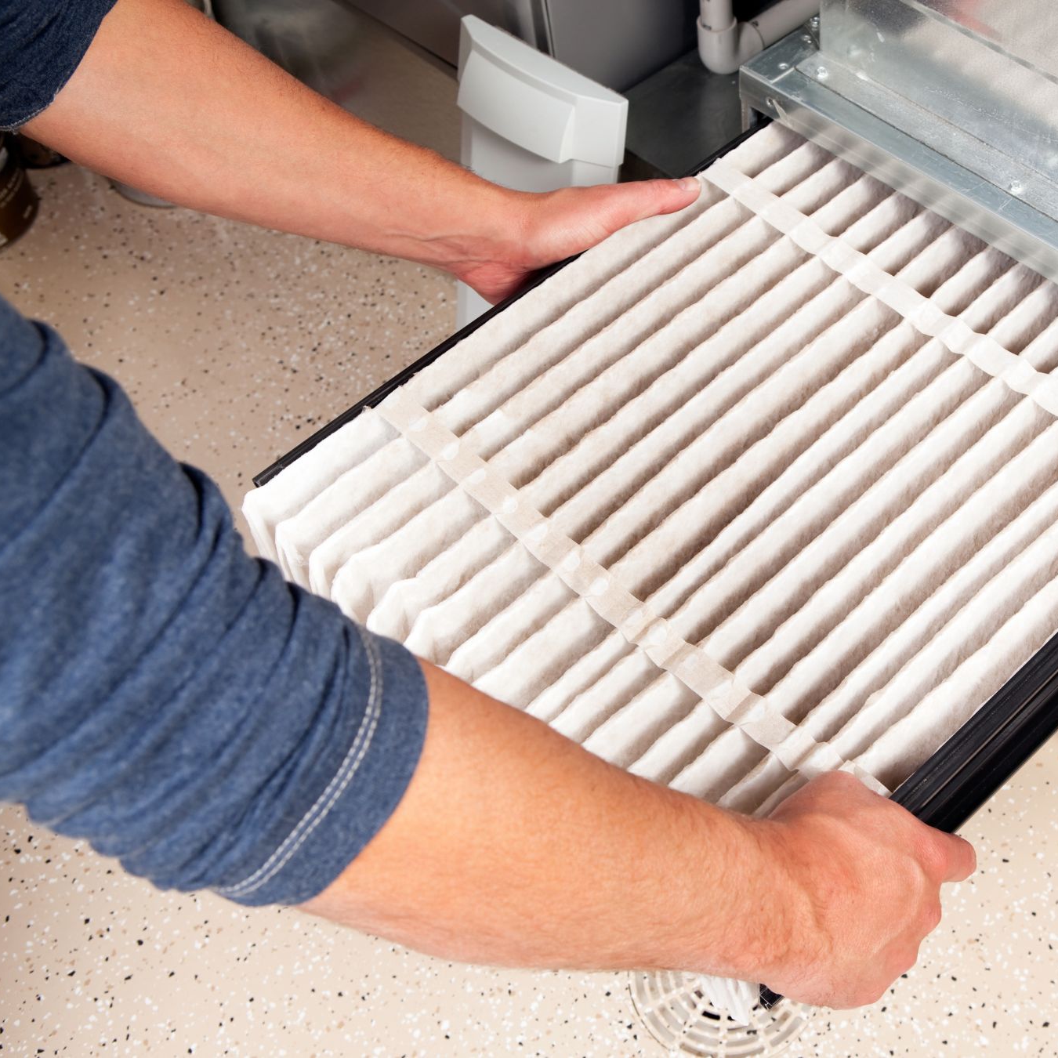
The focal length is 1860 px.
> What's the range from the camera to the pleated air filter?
113.9 cm
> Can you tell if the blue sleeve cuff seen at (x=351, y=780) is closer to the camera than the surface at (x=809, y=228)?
Yes
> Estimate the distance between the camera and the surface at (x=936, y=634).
106.2 cm
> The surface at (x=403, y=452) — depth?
114.0 cm
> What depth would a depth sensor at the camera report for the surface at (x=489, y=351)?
119.2 cm
